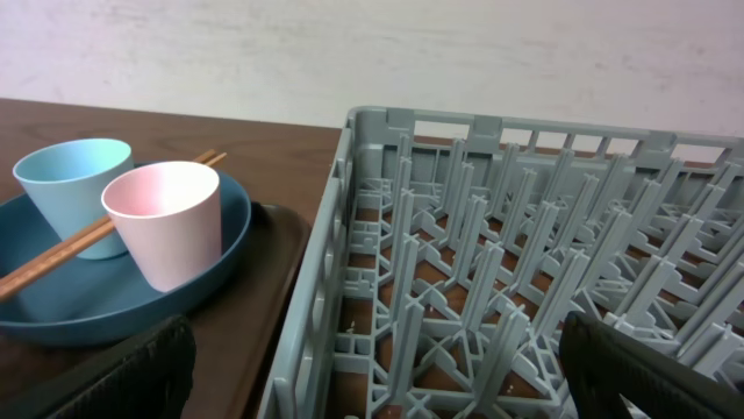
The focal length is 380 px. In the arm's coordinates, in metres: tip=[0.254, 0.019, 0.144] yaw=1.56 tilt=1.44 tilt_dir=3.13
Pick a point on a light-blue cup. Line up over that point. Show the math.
Light-blue cup: at (71, 185)
Going straight down, the gripper lands: below the image
Offset right in the image ~ -0.211 m
Offset up in the image ~ 0.169 m
Image right, in the arm's axes = (cos(yaw), sin(yaw)) = (cos(1.56), sin(1.56)) = (0.011, 1.000)
Image up, in the arm's axes = (-sin(yaw), cos(yaw)) = (-1.000, 0.011)
Move = offset right * image right + offset up * image up = -0.211 * (0.011, 1.000) + 0.169 * (-1.000, 0.011) = (-0.171, -0.209) m
New position = tip + move = (0.254, 0.019) + (-0.171, -0.209) = (0.083, -0.190) m
Length of the move = sqrt((-0.171)**2 + (-0.209)**2) = 0.270 m
Already lined up (within 0.02 m)? 0.270 >= 0.02, so no
